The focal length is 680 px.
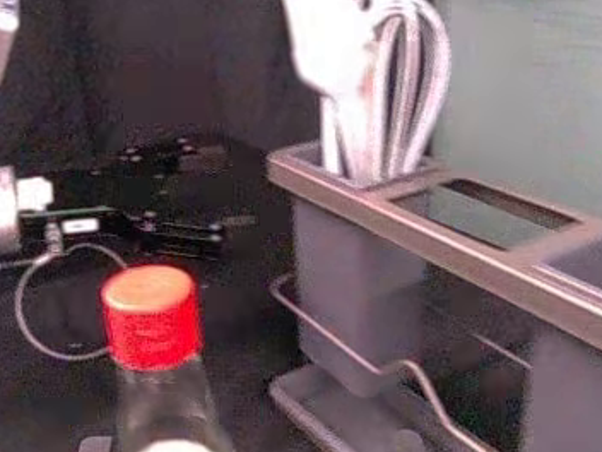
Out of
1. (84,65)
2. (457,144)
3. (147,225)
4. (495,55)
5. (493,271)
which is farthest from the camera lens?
(457,144)

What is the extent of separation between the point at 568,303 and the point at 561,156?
27.49 inches

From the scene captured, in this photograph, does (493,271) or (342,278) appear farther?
(342,278)

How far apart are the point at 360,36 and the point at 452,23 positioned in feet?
2.214

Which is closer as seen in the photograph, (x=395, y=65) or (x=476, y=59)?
(x=395, y=65)

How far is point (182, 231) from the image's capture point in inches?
16.84

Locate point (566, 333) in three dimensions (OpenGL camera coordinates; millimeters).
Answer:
(87, -35, -239)

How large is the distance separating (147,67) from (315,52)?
0.592 metres

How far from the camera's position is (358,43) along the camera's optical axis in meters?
0.315

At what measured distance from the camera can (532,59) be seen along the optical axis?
0.864m

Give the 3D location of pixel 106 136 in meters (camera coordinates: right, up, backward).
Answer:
(-0.259, 0.120, -0.872)

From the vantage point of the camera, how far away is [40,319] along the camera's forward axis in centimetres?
50.5

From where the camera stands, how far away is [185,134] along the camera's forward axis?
92.2cm

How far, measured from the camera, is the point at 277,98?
0.955 metres

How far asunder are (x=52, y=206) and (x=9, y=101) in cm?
44.1

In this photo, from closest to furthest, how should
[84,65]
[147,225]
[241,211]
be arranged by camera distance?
[147,225], [241,211], [84,65]

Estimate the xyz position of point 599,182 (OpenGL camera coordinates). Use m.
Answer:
(0.349, 0.052, -0.849)

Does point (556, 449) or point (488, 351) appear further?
point (488, 351)

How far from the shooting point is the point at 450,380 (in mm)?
438

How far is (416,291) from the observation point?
35.6 centimetres

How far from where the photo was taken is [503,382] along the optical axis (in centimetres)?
43.6

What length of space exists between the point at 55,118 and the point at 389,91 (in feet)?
1.955

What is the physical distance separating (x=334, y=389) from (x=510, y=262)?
0.648 ft
